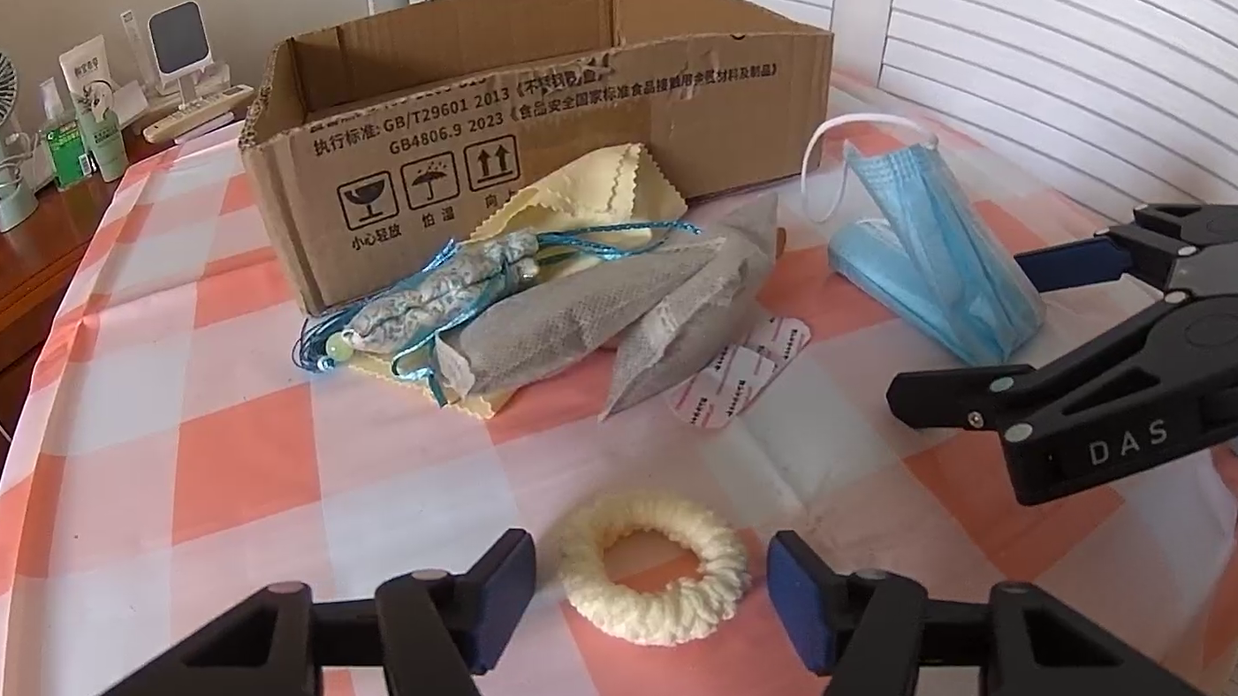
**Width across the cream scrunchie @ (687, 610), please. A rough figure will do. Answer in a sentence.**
The real-world width of the cream scrunchie @ (687, 610) is close to 4 cm.

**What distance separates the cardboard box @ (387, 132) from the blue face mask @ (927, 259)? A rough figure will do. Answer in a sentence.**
A string stretched from the cardboard box @ (387, 132) to the blue face mask @ (927, 259) would measure 19 cm.

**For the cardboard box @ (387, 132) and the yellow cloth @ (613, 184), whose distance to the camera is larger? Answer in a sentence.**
Of the cardboard box @ (387, 132) and the yellow cloth @ (613, 184), the one sitting further away is the yellow cloth.

